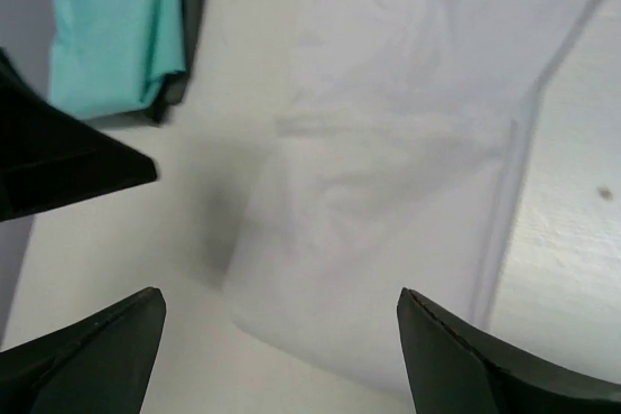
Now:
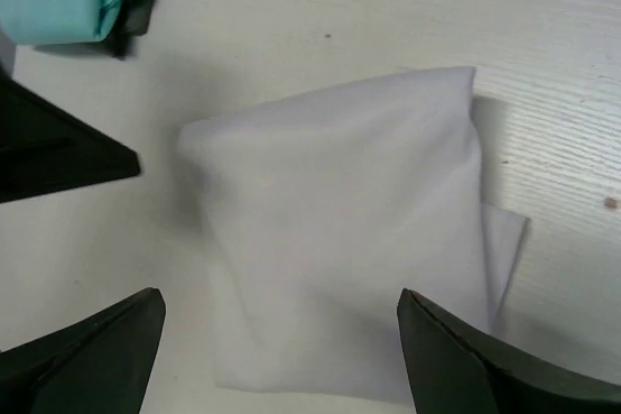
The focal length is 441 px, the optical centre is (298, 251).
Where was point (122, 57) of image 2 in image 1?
[159, 125]
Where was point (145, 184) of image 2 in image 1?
[173, 231]
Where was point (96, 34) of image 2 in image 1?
[140, 103]
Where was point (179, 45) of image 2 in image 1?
[212, 110]
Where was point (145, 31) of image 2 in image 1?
[181, 102]
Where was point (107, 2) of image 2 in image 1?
[151, 77]
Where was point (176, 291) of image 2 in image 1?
[200, 327]
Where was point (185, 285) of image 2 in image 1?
[209, 320]
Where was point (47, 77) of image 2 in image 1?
hidden
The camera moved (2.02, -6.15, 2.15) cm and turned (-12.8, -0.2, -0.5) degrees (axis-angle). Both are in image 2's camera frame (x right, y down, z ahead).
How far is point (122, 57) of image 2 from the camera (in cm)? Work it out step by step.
Match in image 1: (159, 125)
Lens distortion: small
Corrected for the turn = (159, 125) rotated by (12.8, 0.2, 0.5) degrees = (149, 8)
Shift in y = 8 - 57 = -49 px
Pixels from centre = 8 - 251 = -243 px
Depth = (focal length * move down - pixels from centre * move ahead) / shift = (441 * (-6.15) - (-243) * 2.15) / (-49) = (-2712.15 - (-522.45)) / (-49) = -2189.7 / (-49) = 44.7 cm
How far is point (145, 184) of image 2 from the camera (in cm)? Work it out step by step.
Match in image 1: (173, 231)
Lens distortion: small
Corrected for the turn = (173, 231) rotated by (12.8, 0.2, 0.5) degrees = (171, 128)
Shift in y = 128 - 184 = -56 px
Pixels from centre = 128 - 251 = -123 px
Depth = (focal length * move down - pixels from centre * move ahead) / shift = (441 * (-6.15) - (-123) * 2.15) / (-56) = (-2712.15 - (-264.45)) / (-56) = -2447.7 / (-56) = 43.7 cm
